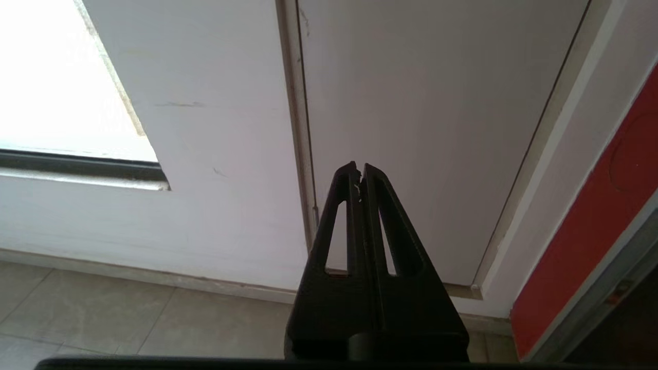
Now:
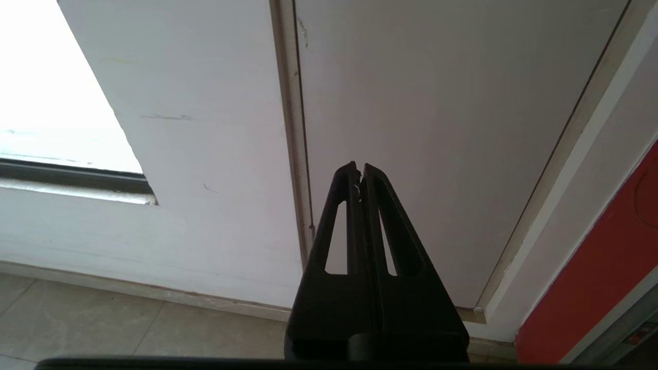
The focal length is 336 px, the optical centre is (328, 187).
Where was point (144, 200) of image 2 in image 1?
[157, 186]
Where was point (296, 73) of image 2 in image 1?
[298, 60]
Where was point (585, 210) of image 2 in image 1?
[568, 183]
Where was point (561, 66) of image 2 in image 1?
[539, 47]
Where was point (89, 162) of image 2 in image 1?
[105, 152]
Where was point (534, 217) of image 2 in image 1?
[523, 192]
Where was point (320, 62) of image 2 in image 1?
[320, 50]
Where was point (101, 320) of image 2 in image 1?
[116, 305]
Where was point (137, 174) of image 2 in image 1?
[151, 162]
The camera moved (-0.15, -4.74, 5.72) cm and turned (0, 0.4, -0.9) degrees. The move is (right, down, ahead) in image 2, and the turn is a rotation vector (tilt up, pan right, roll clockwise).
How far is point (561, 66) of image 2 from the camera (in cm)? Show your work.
Same point in image 1: (539, 47)
Lens distortion: small
Corrected for the turn = (539, 47) rotated by (0, -0.4, 0.9) degrees = (538, 51)
Shift in x = 538 - 561 = -23 px
Pixels from centre = 538 - 328 = 210 px
Depth = (focal length * move right - pixels from centre * move ahead) / shift = (336 * (-0.15) - 210 * 5.72) / (-23) = (-50.4 - 1201.2) / (-23) = -1251.6 / (-23) = 54.4 cm
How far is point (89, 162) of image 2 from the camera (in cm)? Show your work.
Same point in image 1: (105, 152)
Lens distortion: small
Corrected for the turn = (105, 152) rotated by (0, -0.4, 0.9) degrees = (102, 148)
Shift in y = 148 - 162 = -14 px
Pixels from centre = 148 - 187 = -39 px
Depth = (focal length * move down - pixels from centre * move ahead) / shift = (336 * (-4.74) - (-39) * 5.72) / (-14) = (-1592.64 - (-223.08)) / (-14) = -1369.56 / (-14) = 97.8 cm
